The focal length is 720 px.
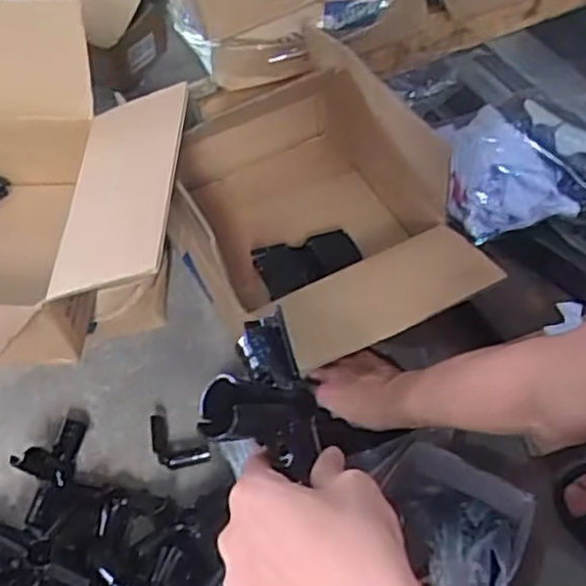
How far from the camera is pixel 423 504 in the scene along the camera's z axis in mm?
824

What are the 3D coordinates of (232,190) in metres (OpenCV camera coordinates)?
(-0.088, -0.149, 1.045)

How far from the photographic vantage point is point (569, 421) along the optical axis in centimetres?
53.2

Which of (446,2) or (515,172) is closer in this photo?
(515,172)

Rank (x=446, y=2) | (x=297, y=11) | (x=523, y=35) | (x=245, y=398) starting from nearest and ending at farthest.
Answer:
(x=245, y=398) → (x=297, y=11) → (x=446, y=2) → (x=523, y=35)

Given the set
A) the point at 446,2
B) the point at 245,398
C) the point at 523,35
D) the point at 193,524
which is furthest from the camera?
the point at 523,35

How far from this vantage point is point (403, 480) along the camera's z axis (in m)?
0.832

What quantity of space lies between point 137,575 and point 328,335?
0.324m

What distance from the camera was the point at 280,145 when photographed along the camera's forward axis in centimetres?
104.0

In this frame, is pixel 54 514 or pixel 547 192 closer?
pixel 54 514

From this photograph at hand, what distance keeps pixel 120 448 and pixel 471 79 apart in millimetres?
728

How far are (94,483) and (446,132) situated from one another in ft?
2.293

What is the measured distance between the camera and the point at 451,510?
2.683ft

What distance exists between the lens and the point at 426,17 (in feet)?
3.477

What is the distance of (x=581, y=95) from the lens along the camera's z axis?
1006 mm

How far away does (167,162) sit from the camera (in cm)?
88.7

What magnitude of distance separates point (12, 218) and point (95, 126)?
0.184 meters

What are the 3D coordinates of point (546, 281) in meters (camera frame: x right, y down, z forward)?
(0.337, -0.015, 0.964)

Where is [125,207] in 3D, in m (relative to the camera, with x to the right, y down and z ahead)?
(-0.210, -0.108, 0.899)

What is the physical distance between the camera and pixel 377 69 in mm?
1133

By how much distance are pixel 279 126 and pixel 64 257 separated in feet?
1.146

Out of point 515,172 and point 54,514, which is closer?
point 54,514

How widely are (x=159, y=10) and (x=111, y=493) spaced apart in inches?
32.52
